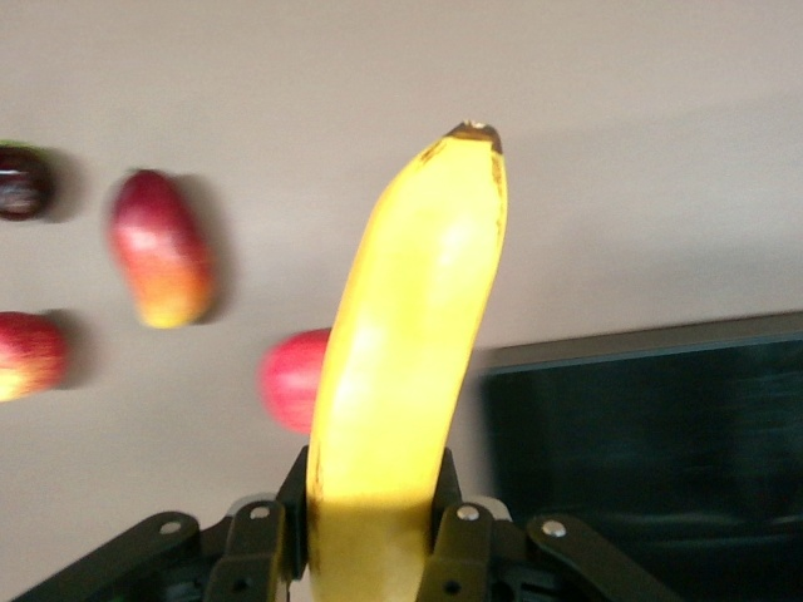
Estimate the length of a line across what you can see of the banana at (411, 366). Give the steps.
True span ≈ 3.8 cm
Edges: (328, 346), (463, 379)
Span in the image = √((463 - 328)² + (379 - 346)²) = 139 px
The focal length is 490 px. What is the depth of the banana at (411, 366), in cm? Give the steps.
Depth = focal length × true span / span in the image = 490 × 3.8 / 139 = 13.4 cm
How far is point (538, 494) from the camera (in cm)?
36.8
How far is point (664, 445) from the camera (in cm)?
34.5
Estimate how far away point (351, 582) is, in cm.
13.3
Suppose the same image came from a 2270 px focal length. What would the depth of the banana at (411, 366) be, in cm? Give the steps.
Depth = focal length × true span / span in the image = 2270 × 3.8 / 139 = 62.1 cm
